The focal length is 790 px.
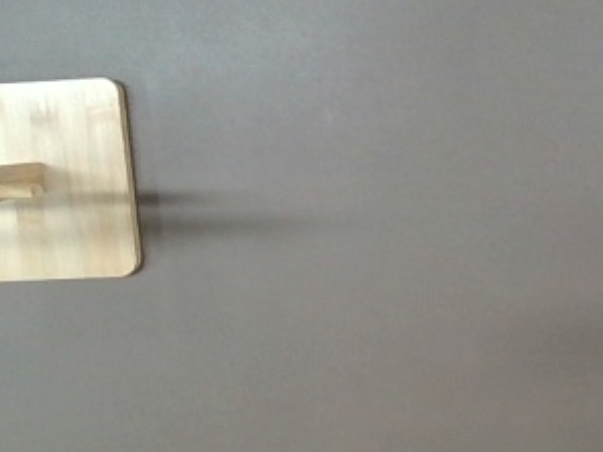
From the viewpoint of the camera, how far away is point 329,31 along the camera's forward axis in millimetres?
626

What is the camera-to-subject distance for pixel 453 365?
64.5cm

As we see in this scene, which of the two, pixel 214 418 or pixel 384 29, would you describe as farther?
pixel 214 418

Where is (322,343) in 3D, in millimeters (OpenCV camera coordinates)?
(19, 98, 662)

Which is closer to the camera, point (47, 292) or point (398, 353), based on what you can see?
point (398, 353)

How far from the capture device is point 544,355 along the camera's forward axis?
0.63 meters

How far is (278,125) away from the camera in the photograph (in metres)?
0.64

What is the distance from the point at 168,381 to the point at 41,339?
4.43 inches

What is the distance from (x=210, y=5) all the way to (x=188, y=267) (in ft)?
0.69

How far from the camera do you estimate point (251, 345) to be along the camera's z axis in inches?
26.51

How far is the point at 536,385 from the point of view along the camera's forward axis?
25.00 inches

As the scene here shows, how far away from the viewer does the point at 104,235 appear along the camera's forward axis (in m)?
0.67

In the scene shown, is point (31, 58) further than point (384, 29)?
Yes

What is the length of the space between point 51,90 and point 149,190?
0.11 m

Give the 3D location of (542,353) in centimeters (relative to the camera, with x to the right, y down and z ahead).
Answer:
(19.9, 10.6, 63.0)

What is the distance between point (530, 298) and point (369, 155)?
0.17 metres

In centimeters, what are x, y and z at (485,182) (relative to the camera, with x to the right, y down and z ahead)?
(14.8, -3.5, 62.0)

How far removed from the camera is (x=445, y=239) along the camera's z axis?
632 mm

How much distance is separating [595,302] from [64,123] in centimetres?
45.2

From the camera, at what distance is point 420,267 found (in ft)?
2.10

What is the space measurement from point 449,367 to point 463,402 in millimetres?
32
